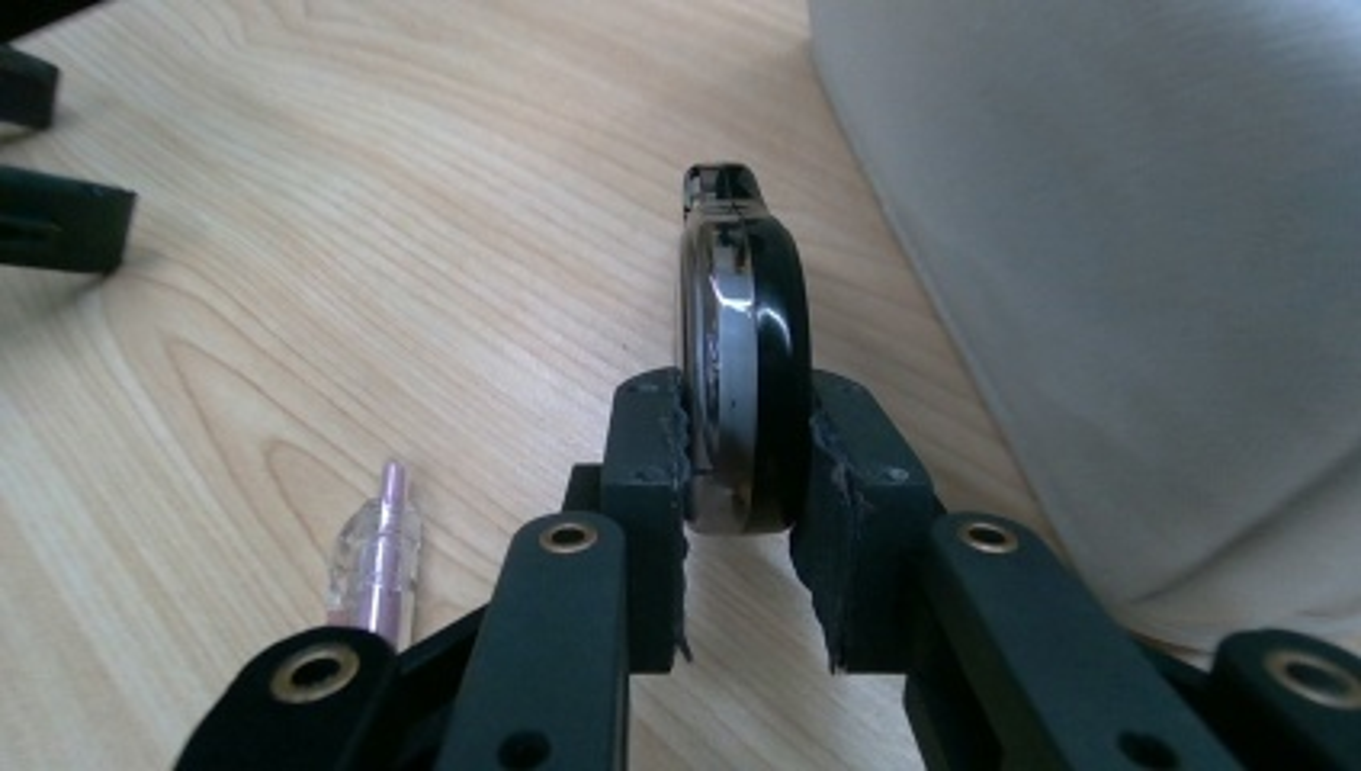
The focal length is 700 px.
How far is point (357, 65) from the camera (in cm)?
25.0
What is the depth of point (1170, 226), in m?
0.076
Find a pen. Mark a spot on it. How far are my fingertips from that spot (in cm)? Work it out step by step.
Where the fingertips would meet: at (734, 425), depth ≈ 11.2 cm
Pen: at (370, 602), depth ≈ 12.3 cm
Forward = object depth - fingertip depth = 12.3 - 11.2 = 1.1 cm
Right of the fingertips ≈ -6.3 cm
Down from the fingertips ≈ 3.2 cm
Distance = sqrt(forward^2 + right^2 + down^2) = sqrt(1.1^2 + (-6.3)^2 + 3.2^2) = 7.2 cm
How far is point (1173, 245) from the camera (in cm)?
7.6
